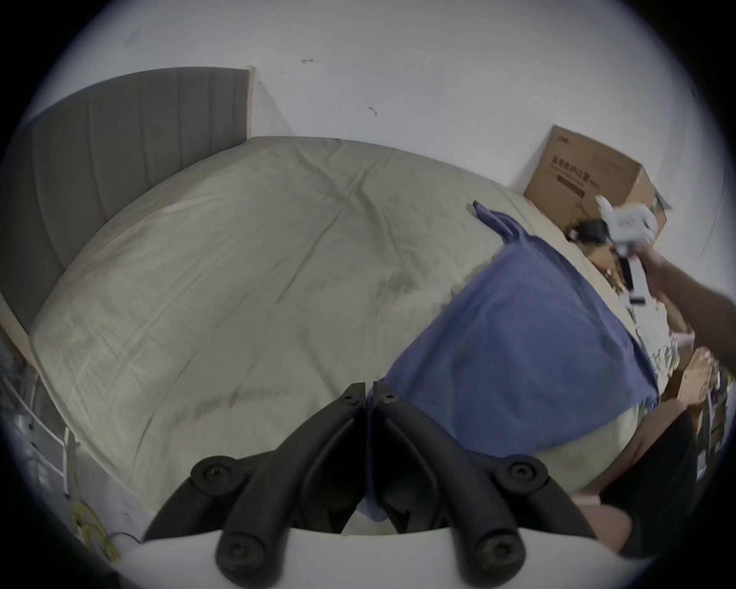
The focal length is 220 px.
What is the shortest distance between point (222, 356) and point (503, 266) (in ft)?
1.152

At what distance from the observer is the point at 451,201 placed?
1.526ft

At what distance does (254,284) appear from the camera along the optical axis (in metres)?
0.196

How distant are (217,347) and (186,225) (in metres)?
0.236

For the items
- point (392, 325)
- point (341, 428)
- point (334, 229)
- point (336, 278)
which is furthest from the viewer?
point (334, 229)

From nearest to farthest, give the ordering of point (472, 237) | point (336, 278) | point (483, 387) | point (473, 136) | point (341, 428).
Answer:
point (341, 428) < point (483, 387) < point (336, 278) < point (472, 237) < point (473, 136)

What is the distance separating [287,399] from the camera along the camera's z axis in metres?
0.134

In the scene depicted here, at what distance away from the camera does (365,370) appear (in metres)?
0.161

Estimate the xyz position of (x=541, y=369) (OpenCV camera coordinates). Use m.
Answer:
(0.176, 0.075, 0.168)

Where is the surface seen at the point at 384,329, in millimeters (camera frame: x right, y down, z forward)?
(14, 30, 189)

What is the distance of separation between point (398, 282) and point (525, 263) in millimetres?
236

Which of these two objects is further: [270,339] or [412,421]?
[270,339]

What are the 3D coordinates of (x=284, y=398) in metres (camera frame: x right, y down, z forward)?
(-0.059, 0.072, 0.135)

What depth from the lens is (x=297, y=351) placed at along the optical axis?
0.529 ft

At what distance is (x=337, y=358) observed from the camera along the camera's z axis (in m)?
0.164

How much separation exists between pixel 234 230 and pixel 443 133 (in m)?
1.028

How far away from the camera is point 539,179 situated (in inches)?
32.98

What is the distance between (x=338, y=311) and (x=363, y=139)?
99.3 cm

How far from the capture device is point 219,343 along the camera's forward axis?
150mm

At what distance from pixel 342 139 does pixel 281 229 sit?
0.866m

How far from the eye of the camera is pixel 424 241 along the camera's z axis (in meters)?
0.303

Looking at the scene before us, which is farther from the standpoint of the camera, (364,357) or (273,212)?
(273,212)
